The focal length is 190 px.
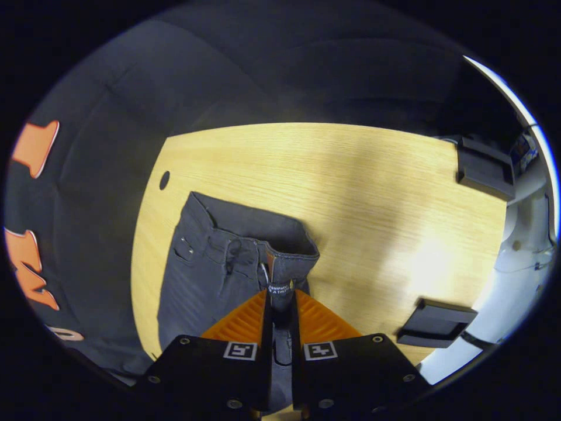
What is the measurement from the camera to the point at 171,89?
1.357 ft

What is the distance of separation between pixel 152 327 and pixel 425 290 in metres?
0.707

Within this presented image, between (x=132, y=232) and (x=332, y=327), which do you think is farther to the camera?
(x=132, y=232)

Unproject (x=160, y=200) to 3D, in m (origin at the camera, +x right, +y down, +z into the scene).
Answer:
(-0.312, -0.031, 0.421)

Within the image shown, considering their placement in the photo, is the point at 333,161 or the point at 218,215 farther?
the point at 218,215

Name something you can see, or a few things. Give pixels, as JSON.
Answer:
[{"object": "waist", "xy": [276, 252]}]

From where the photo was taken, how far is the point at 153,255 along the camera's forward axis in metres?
0.398

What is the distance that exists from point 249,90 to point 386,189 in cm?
65.5

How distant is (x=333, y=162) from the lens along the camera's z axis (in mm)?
216

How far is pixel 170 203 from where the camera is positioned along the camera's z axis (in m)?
0.389

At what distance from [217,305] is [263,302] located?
0.588 feet

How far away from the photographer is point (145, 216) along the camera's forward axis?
0.464 meters

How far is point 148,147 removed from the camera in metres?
0.467

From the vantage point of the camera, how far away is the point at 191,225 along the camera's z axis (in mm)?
323

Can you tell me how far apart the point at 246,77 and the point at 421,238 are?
0.713 m

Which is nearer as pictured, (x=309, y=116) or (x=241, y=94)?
(x=241, y=94)

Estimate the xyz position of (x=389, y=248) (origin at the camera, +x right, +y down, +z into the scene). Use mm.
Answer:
(111, 43, 165)

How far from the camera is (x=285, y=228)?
0.224 meters
